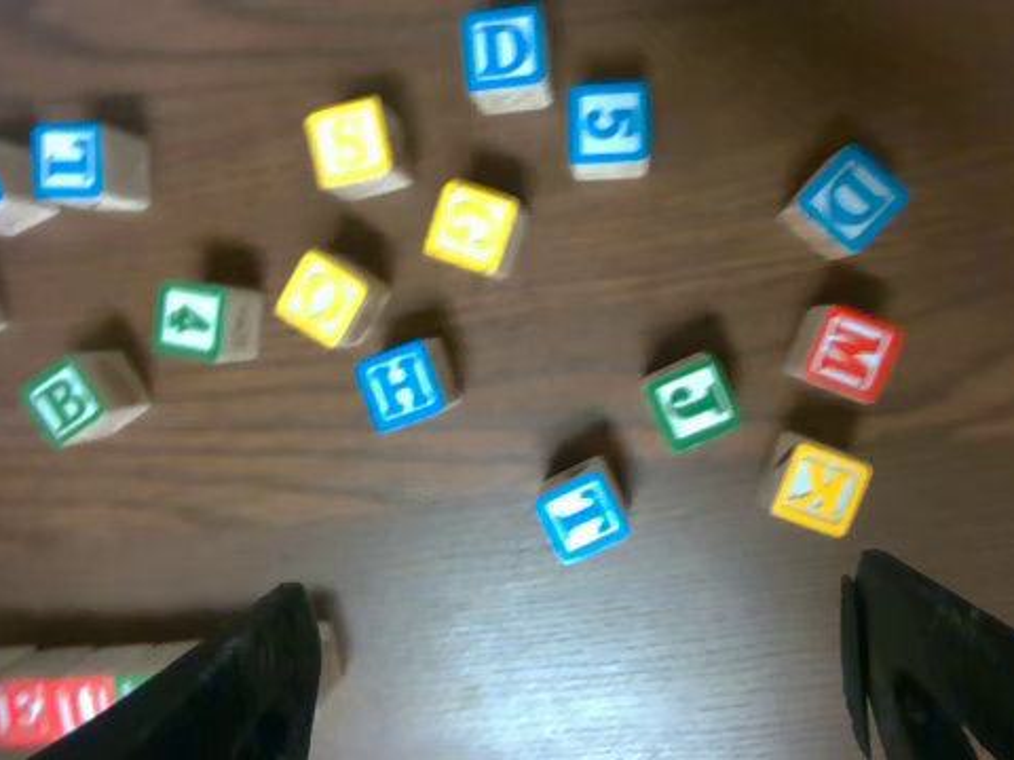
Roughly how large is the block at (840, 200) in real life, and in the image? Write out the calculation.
Actual size ≈ 3.3 cm
Endpoints: (814, 177), (878, 235)
Size in the image = sqrt((878 - 814)^2 + (235 - 177)^2) = 86 px
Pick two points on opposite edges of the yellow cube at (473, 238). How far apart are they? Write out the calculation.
Actual size ≈ 3.1 cm
Endpoints: (465, 266), (489, 190)
Size in the image = sqrt((489 - 465)^2 + (266 - 190)^2) = 80 px
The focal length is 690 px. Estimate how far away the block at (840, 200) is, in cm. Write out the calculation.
Distance = focal length * actual size / size in the image = 690 * 3.3 / 86 = 26.5 cm
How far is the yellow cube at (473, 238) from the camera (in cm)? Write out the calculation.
Distance = focal length * actual size / size in the image = 690 * 3.1 / 80 = 26.7 cm
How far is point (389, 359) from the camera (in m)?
0.277
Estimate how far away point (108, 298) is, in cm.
31.7
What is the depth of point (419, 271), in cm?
30.4
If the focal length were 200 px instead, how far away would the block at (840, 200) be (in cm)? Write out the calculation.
Distance = focal length * actual size / size in the image = 200 * 3.3 / 86 = 7.7 cm
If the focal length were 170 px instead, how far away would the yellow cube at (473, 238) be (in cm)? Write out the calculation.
Distance = focal length * actual size / size in the image = 170 * 3.1 / 80 = 6.6 cm
